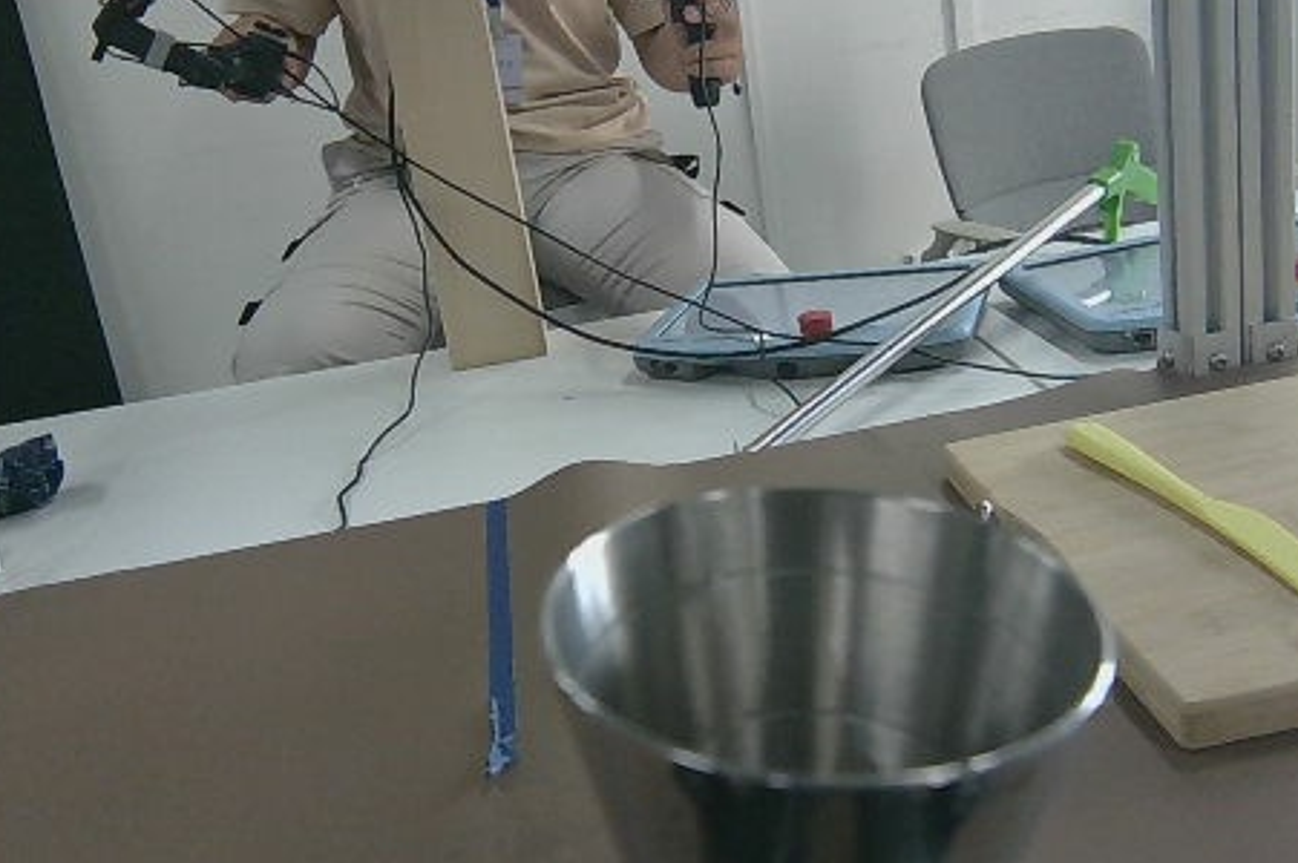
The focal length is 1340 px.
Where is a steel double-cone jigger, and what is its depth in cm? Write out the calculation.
Location: (807, 789)
Opposite edges: (585, 758), (1049, 758)
Size in pixels = 1049 - 585 = 464 px
Actual size: about 6.5 cm
Depth = focal length * actual size / size in pixels = 1340 * 6.5 / 464 = 18.8 cm
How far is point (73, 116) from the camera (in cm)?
238.0
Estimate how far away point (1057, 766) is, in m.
0.188
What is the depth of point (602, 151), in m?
1.695
